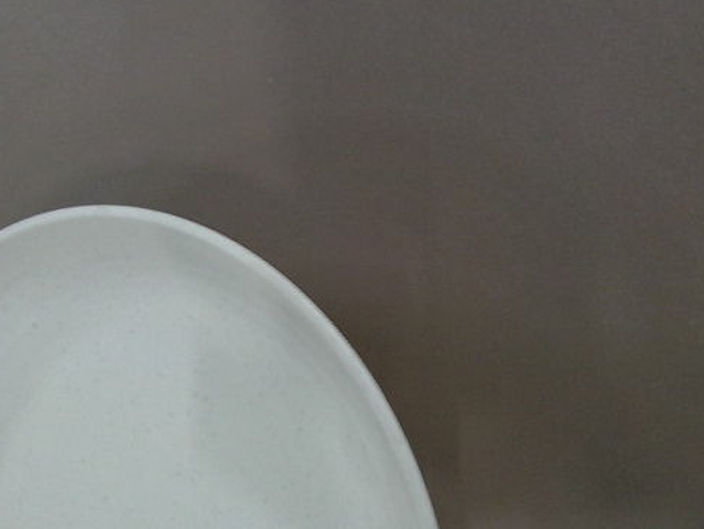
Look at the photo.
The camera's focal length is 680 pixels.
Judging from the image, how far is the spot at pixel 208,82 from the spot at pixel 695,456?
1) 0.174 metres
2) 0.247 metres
1)
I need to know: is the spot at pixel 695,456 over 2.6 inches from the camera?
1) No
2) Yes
2)
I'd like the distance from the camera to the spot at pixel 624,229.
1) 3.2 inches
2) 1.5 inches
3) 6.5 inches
3)
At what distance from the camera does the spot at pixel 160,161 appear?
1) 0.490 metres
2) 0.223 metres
2)
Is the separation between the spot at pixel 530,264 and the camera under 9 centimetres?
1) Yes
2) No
2)
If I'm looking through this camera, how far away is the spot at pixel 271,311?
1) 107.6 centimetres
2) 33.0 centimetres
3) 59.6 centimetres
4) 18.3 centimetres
4)
